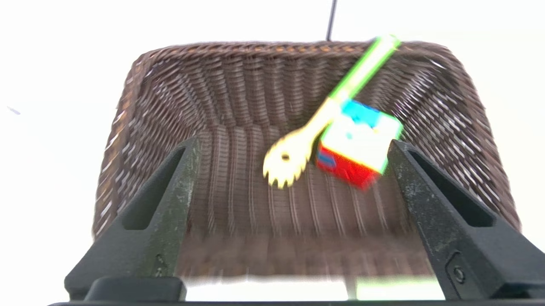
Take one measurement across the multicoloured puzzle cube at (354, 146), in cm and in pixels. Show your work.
Actual size ≈ 7.4 cm
Edges: (341, 178), (372, 108)
Size in the image = √((372 − 341)² + (178 − 108)²) = 77 px
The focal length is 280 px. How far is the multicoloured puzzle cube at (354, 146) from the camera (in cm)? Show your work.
Depth = focal length × actual size / size in the image = 280 × 7.4 / 77 = 26.9 cm
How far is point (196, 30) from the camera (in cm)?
25.0
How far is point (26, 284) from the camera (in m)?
0.270
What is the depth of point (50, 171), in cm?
32.5
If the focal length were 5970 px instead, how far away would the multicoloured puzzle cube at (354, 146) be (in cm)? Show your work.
Depth = focal length × actual size / size in the image = 5970 × 7.4 / 77 = 573.7 cm
